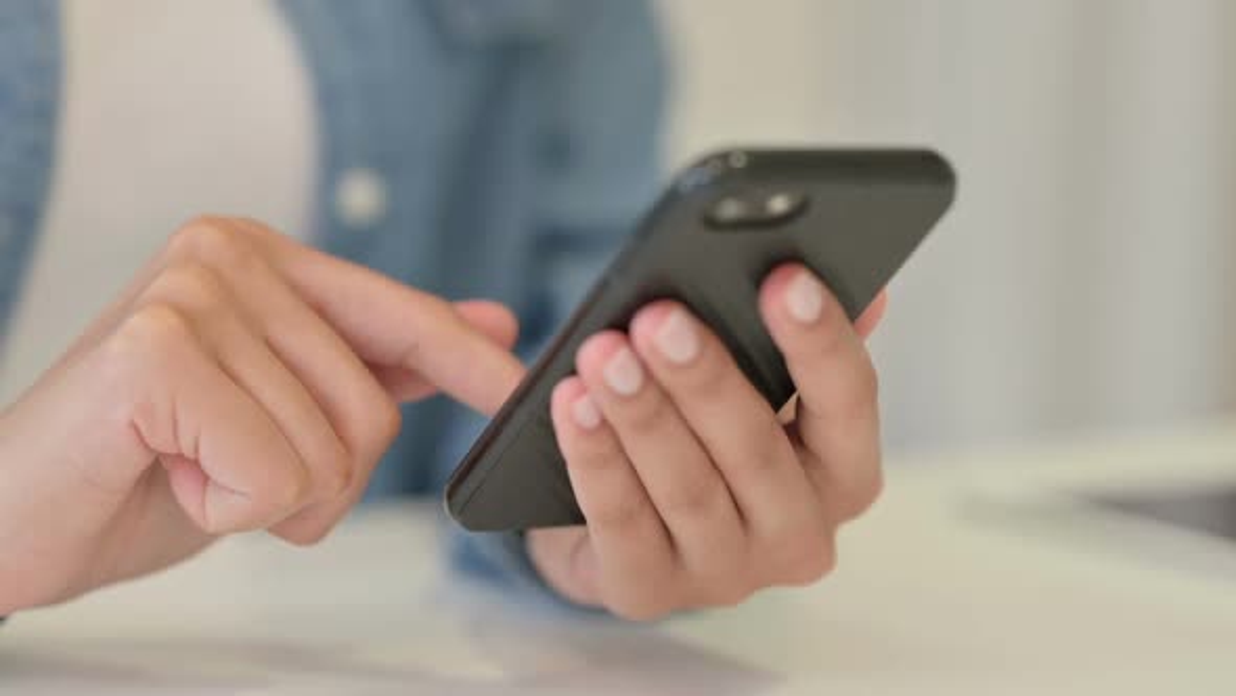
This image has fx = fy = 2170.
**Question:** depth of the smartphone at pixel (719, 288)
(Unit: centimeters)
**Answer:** The estimated depth of the smartphone at pixel (719, 288) from the camera is 49.7 centimeters.

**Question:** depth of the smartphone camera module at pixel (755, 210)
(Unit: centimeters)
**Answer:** The estimated depth of the smartphone camera module at pixel (755, 210) from the camera is 48.0 centimeters.

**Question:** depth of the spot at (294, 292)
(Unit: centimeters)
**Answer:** The estimated depth of the spot at (294, 292) from the camera is 57.6 centimeters.

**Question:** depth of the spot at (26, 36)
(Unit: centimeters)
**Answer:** The estimated depth of the spot at (26, 36) from the camera is 72.3 centimeters.

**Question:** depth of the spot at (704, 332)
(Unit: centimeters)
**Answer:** The estimated depth of the spot at (704, 332) from the camera is 50.5 centimeters.

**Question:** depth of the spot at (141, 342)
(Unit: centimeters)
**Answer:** The estimated depth of the spot at (141, 342) from the camera is 52.1 centimeters.

